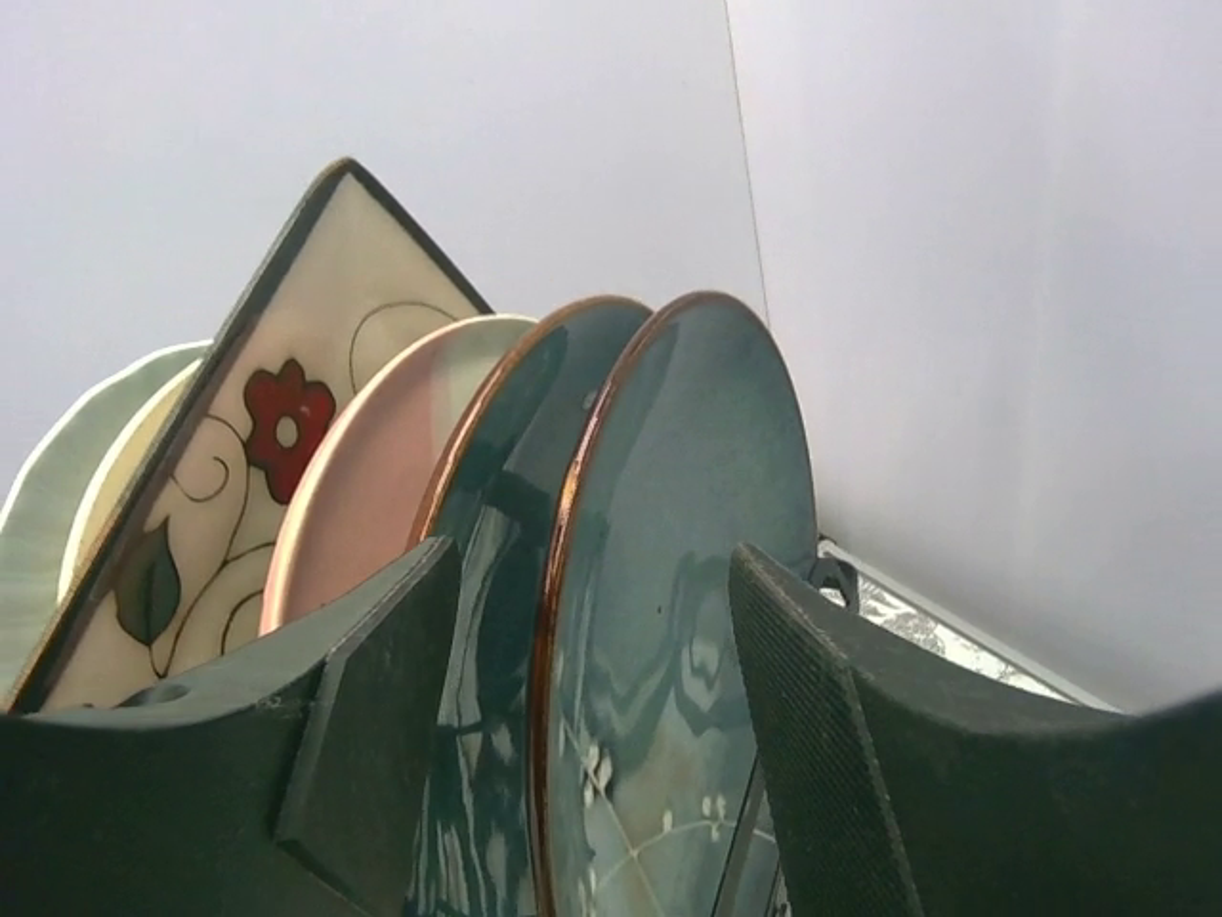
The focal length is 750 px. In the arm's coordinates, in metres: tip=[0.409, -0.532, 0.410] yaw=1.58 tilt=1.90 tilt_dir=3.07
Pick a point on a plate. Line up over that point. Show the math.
Plate: at (690, 469)
Going straight down, the gripper lands at: (682, 867)
Offset right in the image ≈ 0.023 m
Offset up in the image ≈ 0.067 m
Image right, in the arm's axes = (cos(yaw), sin(yaw)) = (cos(1.58), sin(1.58)) = (-0.009, 1.000)
Image up, in the arm's axes = (-sin(yaw), cos(yaw)) = (-1.000, -0.009)
Move = offset right · image right + offset up · image up = 0.023 · (-0.009, 1.000) + 0.067 · (-1.000, -0.009) = (-0.067, 0.022) m
Goal = tip + move = (0.409, -0.532) + (-0.067, 0.022) = (0.342, -0.510) m
Distance to move = √((-0.067)² + 0.022²) = 0.071 m
Lined up before the move (within 0.02 m)? 0.071 ≥ 0.02, so no
